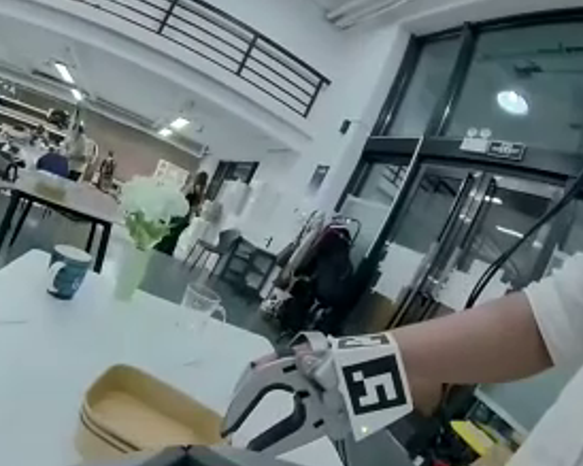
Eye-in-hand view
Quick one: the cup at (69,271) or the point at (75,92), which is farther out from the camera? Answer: The point at (75,92).
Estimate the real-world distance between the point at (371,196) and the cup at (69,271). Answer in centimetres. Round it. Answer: 325 cm.
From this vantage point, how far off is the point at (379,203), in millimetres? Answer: 3350 mm.
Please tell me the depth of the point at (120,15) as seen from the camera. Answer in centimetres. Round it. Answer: 297 cm.
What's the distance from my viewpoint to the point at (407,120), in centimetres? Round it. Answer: 347 cm.
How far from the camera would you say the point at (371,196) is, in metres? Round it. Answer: 3.46 m.
